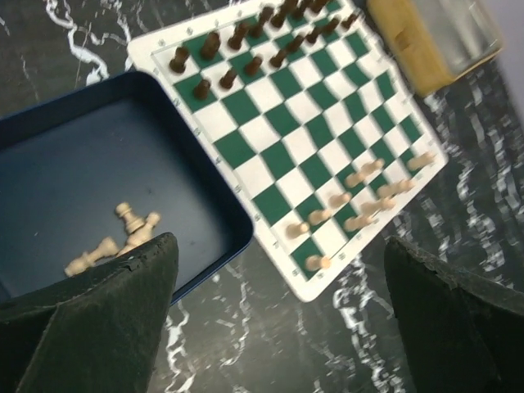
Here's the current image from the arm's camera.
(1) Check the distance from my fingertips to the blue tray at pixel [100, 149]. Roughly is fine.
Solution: 251 mm
